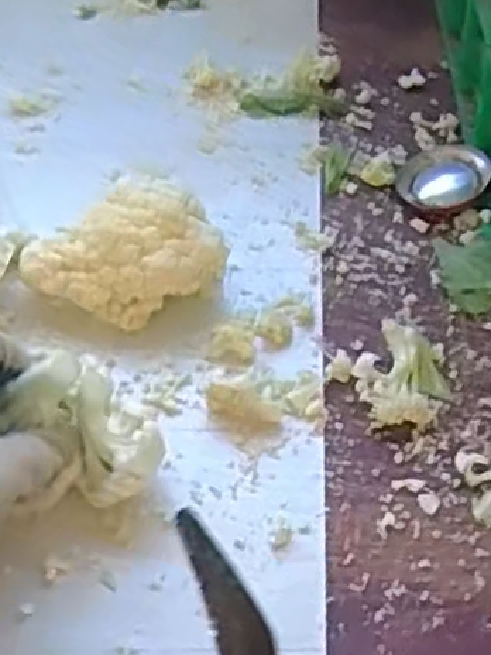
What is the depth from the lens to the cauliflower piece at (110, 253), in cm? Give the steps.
Opposite edges: (46, 295), (190, 194)
Physical size across the view: about 10.6 cm
Size in pixels = sqrt((190 - 46)^2 + (295 - 194)^2) = 176 px
Focal length: about 940 px
Depth = focal length * physical size / size in pixels = 940 * 10.6 / 176 = 56.6 cm
